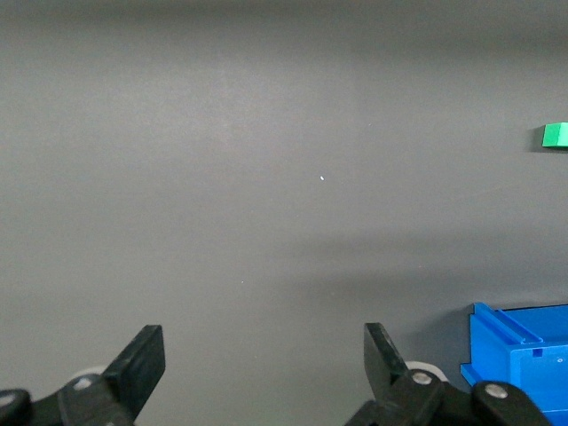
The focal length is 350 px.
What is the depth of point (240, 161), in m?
0.568
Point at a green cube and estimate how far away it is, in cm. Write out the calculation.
Position in the image: (555, 138)
Edge pixels: (555, 123), (555, 146)
Apparent size = 146 − 123 = 23 px
Actual size ≈ 3.6 cm
Depth = focal length × actual size ÷ apparent size = 350 × 3.6 ÷ 23 = 54.8 cm
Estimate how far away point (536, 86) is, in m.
0.539
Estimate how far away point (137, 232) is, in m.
0.592
